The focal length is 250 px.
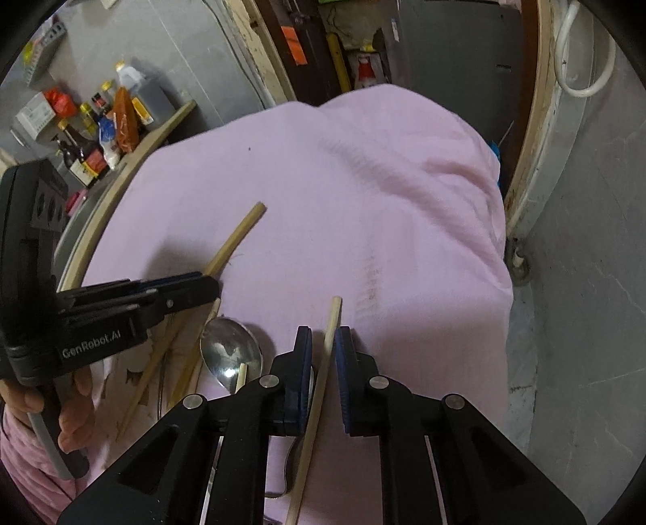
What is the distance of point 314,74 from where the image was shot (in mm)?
917

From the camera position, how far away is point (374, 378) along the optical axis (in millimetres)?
80

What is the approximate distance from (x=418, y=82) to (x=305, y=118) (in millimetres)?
788

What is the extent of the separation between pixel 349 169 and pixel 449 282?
0.10 meters

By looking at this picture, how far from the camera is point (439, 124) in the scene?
5.94 inches

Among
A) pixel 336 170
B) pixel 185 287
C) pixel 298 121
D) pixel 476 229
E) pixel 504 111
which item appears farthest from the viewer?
pixel 504 111

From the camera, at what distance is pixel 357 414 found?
0.07 m

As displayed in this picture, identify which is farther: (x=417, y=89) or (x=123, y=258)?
(x=417, y=89)

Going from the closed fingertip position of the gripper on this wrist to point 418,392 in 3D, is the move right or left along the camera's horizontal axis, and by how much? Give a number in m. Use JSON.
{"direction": "right", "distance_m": 0.043}

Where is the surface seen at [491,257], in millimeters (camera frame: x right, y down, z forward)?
(93, -6, 112)

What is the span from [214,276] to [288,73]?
0.61 meters

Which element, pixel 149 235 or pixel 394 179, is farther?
pixel 149 235

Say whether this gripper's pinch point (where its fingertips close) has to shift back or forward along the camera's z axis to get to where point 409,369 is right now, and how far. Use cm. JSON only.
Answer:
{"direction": "back", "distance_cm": 2.6}

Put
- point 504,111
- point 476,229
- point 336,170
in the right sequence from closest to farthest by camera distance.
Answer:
point 476,229 → point 336,170 → point 504,111

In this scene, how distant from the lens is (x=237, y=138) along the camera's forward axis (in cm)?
24.3

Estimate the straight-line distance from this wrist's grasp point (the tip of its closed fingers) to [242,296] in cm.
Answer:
5.9

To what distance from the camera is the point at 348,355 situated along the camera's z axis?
96 mm

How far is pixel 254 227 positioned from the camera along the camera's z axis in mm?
174

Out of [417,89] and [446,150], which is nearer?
[446,150]

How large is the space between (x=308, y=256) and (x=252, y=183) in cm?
9.4

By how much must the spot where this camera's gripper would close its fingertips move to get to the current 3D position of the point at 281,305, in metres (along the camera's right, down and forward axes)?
(-0.023, -0.016, 0.012)

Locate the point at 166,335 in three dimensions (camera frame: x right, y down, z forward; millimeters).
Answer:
(-113, 48, 153)

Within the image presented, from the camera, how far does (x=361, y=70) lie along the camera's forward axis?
106.7cm

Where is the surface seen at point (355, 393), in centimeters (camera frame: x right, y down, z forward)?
(1.2, 4.2, 7.6)

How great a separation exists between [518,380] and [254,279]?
919 millimetres

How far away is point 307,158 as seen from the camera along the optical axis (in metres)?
0.18

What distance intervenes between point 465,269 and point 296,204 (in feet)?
0.38
